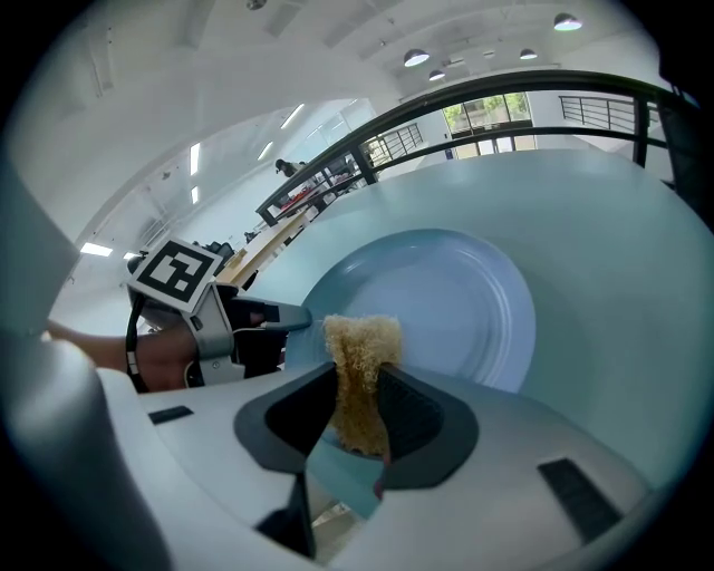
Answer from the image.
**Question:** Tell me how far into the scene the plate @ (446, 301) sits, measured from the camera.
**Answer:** 15.1 centimetres

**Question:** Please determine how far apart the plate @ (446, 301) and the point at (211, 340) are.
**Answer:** 20.7 centimetres

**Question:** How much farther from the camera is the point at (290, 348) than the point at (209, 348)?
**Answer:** 9.0 centimetres

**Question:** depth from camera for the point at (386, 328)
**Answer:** 10.5 centimetres

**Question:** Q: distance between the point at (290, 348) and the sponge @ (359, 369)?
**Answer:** 12.4 centimetres

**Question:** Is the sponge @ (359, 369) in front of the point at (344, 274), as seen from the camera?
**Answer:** yes

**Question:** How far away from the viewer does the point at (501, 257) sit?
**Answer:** 12.6 centimetres

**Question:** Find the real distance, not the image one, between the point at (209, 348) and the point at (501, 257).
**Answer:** 26.0 centimetres

